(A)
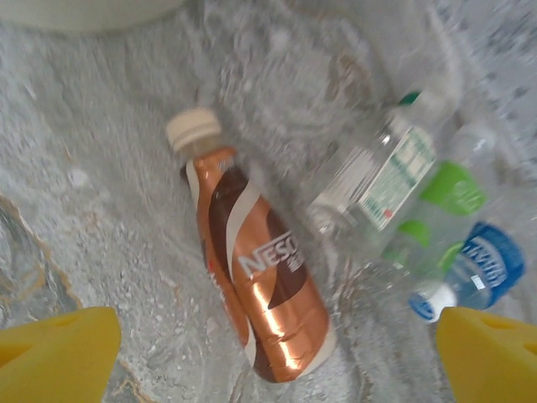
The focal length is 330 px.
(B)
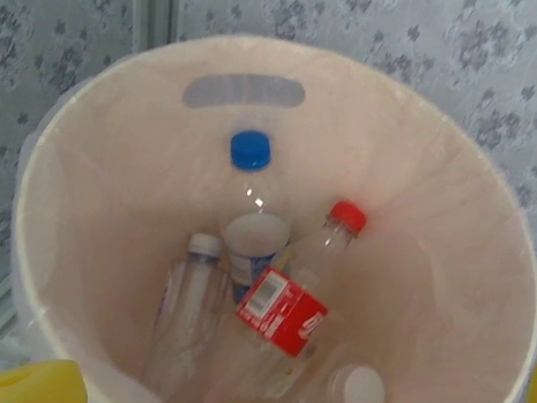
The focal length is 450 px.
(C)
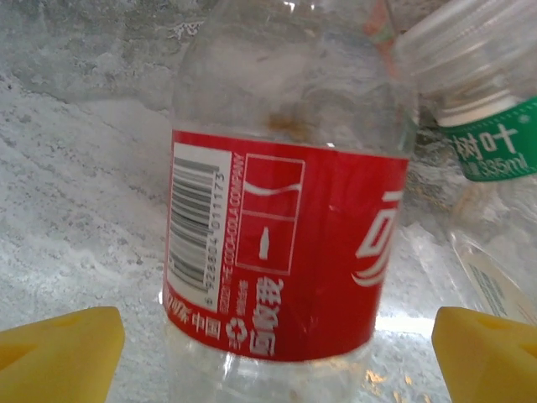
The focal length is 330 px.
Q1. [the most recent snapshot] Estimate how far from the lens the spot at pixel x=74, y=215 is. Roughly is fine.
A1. 12 centimeters

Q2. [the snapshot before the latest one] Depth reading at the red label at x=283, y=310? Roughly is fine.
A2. 33 centimeters

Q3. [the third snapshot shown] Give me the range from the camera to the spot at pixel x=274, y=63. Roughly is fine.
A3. 12 centimeters

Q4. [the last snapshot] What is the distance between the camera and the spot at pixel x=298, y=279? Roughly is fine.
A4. 7 centimeters

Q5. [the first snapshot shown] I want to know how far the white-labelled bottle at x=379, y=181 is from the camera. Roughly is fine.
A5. 21 centimeters

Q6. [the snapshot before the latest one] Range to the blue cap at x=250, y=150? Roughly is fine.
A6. 33 centimeters

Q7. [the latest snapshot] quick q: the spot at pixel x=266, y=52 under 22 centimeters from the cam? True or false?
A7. true

